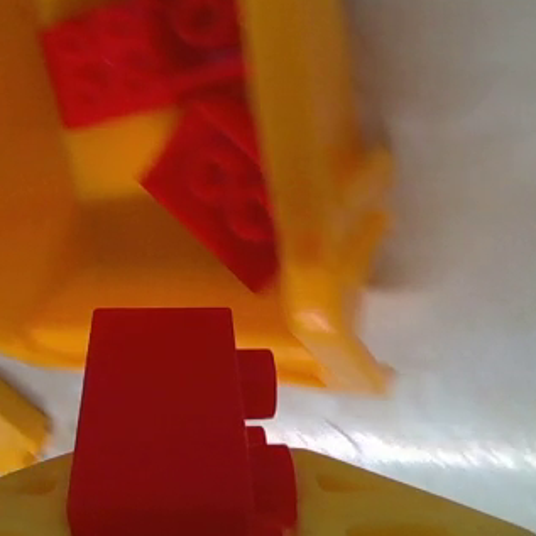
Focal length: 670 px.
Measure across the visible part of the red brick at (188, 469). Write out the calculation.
Physical size ≈ 2.7 cm
Edges: (71, 469), (293, 469)
Size in the image = 293 - 71 = 222 px
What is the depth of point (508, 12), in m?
0.163
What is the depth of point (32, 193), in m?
0.214
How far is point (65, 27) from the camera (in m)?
0.197
